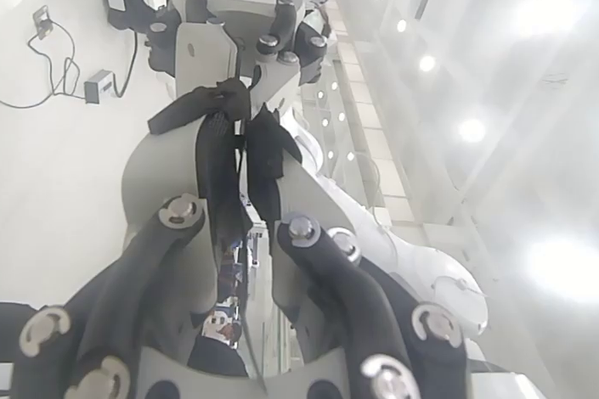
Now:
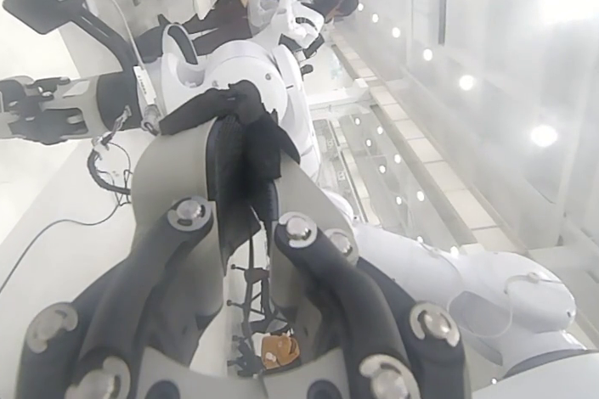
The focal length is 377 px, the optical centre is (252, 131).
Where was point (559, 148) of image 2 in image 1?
[480, 145]
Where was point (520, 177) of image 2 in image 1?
[440, 162]
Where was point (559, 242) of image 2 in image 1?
[450, 222]
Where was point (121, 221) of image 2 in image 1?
[55, 113]
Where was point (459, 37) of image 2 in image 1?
[435, 17]
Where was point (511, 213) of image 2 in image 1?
[421, 190]
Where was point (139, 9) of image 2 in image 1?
out of view
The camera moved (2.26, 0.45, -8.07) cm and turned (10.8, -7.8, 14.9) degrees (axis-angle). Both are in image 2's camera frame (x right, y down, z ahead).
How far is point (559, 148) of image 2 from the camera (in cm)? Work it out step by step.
In image 1: (480, 145)
Lens distortion: small
Corrected for the turn = (480, 145) rotated by (-10.8, 7.8, -14.9) degrees = (564, 148)
Shift in x = 564 - 559 = 5 px, too small to triangulate
Depth by eye ≈ 445.6 cm
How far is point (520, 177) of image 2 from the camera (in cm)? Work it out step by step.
In image 1: (440, 162)
Lens distortion: small
Corrected for the turn = (440, 162) rotated by (-10.8, 7.8, -14.9) degrees = (526, 178)
Shift in x = 526 - 520 = 6 px, too small to triangulate
Depth by eye ≈ 504.0 cm
